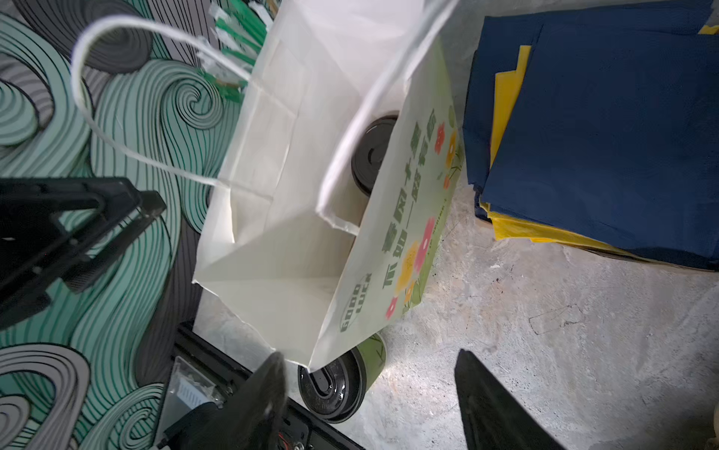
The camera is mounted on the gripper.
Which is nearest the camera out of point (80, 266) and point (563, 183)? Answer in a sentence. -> Out of point (80, 266) and point (563, 183), closest to the camera is point (80, 266).
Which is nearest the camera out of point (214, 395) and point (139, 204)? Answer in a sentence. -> Out of point (214, 395) and point (139, 204), closest to the camera is point (139, 204).
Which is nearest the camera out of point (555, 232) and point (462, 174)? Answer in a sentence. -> Out of point (555, 232) and point (462, 174), closest to the camera is point (555, 232).
